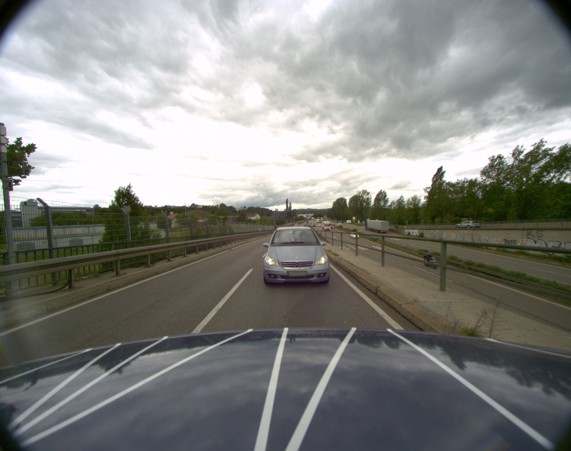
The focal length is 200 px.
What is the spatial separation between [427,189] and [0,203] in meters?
75.2

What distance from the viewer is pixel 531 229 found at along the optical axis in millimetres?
28487

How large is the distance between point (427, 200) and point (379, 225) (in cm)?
1503

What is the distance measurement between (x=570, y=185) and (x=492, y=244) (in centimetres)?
1426

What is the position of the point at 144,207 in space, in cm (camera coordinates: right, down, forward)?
(-801, -114, 1131)

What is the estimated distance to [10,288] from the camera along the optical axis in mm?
3746

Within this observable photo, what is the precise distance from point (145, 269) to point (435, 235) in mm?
57767

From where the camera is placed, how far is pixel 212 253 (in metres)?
12.5

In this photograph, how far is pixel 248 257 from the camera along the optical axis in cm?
1129

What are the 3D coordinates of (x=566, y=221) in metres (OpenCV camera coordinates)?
(43.70, -0.96, 31.29)

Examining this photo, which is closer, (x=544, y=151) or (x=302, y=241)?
(x=302, y=241)

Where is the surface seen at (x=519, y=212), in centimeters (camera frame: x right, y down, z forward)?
(5090, -326, 4376)

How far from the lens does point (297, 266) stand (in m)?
4.93

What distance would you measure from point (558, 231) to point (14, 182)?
45700 millimetres

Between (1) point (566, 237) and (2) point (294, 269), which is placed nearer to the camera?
(2) point (294, 269)

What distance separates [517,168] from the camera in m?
43.1

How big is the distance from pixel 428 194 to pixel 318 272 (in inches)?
2864

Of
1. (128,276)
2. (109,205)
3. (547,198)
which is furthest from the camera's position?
(547,198)

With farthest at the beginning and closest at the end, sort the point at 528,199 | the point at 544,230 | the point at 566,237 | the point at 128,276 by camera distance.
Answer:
1. the point at 528,199
2. the point at 544,230
3. the point at 566,237
4. the point at 128,276

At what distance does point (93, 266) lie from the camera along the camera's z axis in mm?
5365

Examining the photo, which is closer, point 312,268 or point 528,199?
point 312,268

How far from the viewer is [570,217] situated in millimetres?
31214

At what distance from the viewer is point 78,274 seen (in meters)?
5.51
